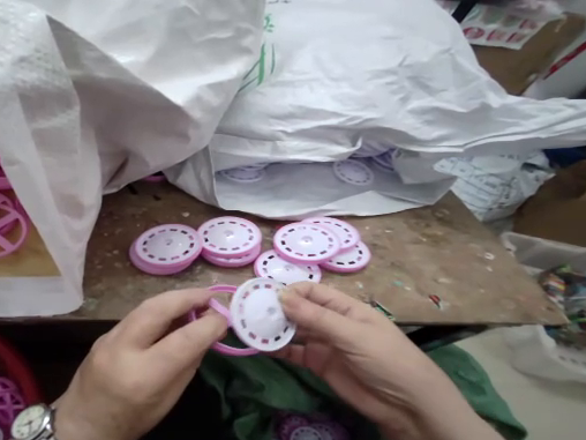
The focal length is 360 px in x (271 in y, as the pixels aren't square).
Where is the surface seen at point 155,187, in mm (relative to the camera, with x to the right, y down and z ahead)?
(-168, -54, 426)

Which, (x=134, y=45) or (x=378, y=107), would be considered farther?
(x=378, y=107)

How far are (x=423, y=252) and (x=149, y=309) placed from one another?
33.8cm

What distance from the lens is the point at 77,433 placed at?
18.0 cm

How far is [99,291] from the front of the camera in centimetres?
29.1

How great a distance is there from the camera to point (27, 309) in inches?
9.96

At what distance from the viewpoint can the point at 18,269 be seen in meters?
0.268

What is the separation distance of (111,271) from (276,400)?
34.3 centimetres

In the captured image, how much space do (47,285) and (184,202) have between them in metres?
0.196

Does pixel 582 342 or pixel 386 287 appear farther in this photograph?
pixel 582 342

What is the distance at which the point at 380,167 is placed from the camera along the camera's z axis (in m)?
0.575

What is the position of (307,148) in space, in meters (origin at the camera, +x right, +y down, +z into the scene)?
(0.012, -0.101, 0.412)

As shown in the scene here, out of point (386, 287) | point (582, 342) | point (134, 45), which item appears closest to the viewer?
point (134, 45)

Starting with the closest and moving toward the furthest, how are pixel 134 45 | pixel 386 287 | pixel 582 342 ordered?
pixel 134 45 < pixel 386 287 < pixel 582 342

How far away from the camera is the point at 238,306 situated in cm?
22.5

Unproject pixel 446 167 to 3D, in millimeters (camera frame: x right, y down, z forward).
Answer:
(401, -191, 1165)

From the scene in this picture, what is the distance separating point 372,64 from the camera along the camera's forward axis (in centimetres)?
41.5

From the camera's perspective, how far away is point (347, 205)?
0.460m

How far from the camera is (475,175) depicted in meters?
1.209

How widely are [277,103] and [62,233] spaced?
0.303 m

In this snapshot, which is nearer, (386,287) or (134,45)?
(134,45)

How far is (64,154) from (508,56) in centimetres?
113.0

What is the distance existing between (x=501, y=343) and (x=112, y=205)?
4.807 feet
